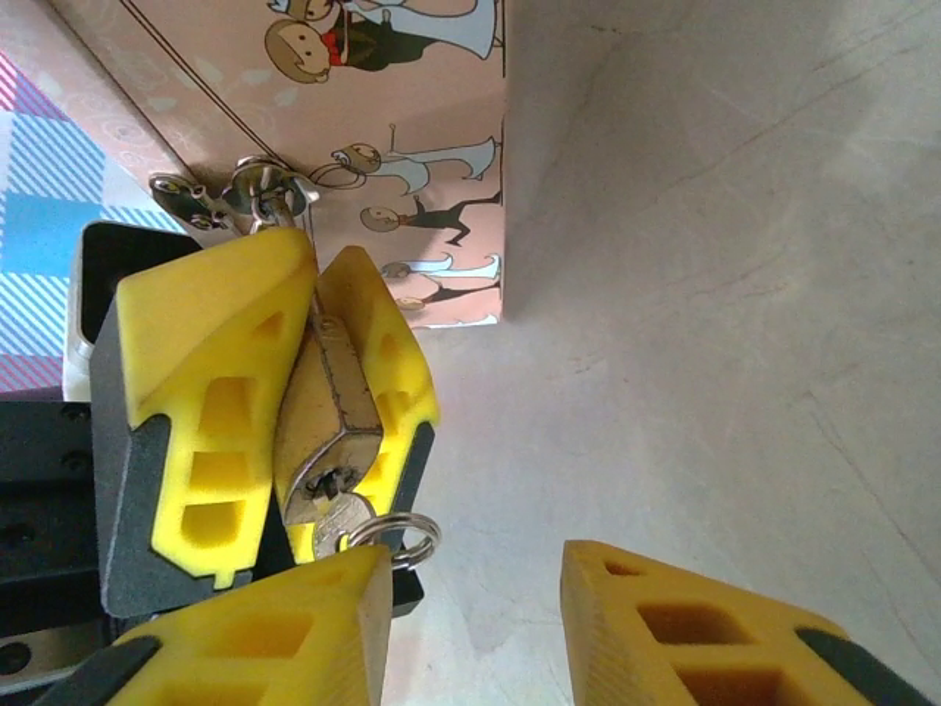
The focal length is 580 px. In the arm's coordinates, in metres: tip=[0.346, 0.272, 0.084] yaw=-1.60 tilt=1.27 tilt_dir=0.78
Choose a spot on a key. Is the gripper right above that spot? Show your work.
Key: pixel (341, 518)
Where the gripper would land: (785, 554)
Error right in the picture: about -0.026 m
Error up in the picture: about 0.009 m
Picture right, in the arm's axes = (cos(yaw), sin(yaw)) = (cos(-1.60), sin(-1.60)) = (-0.029, -1.000)
Picture up, in the arm's axes = (-sin(yaw), cos(yaw)) = (1.000, -0.029)
Move = error right * picture right + error up * picture up = -0.026 * (-0.029, -1.000) + 0.009 * (1.000, -0.029) = (0.010, 0.026) m
Target = tip + move = (0.346, 0.272) + (0.010, 0.026) = (0.356, 0.298) m
Distance to move = sqrt(0.010^2 + 0.026^2) = 0.028 m
Lined up (within 0.02 m)? 0.028 >= 0.02, so no
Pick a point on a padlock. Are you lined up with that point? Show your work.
Padlock: pixel (327, 419)
Where the gripper would land: (785, 554)
Error right in the picture: about -0.004 m
Error up in the picture: about 0.025 m
Picture right, in the arm's axes = (cos(yaw), sin(yaw)) = (cos(-1.60), sin(-1.60)) = (-0.029, -1.000)
Picture up, in the arm's axes = (-sin(yaw), cos(yaw)) = (1.000, -0.029)
Move = error right * picture right + error up * picture up = -0.004 * (-0.029, -1.000) + 0.025 * (1.000, -0.029) = (0.025, 0.003) m
Target = tip + move = (0.346, 0.272) + (0.025, 0.003) = (0.371, 0.275) m
Distance to move = sqrt(0.025^2 + 0.003^2) = 0.025 m
Lined up (within 0.02 m)? 0.025 >= 0.02, so no
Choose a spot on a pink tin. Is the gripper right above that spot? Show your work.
Pink tin: pixel (340, 88)
Where the gripper would land: (785, 554)
Error right in the picture: about -0.005 m
Error up in the picture: about 0.089 m
Picture right, in the arm's axes = (cos(yaw), sin(yaw)) = (cos(-1.60), sin(-1.60)) = (-0.029, -1.000)
Picture up, in the arm's axes = (-sin(yaw), cos(yaw)) = (1.000, -0.029)
Move = error right * picture right + error up * picture up = -0.005 * (-0.029, -1.000) + 0.089 * (1.000, -0.029) = (0.089, 0.002) m
Target = tip + move = (0.346, 0.272) + (0.089, 0.002) = (0.435, 0.274) m
Distance to move = sqrt(0.089^2 + 0.002^2) = 0.089 m
Lined up (within 0.02 m)? 0.089 >= 0.02, so no
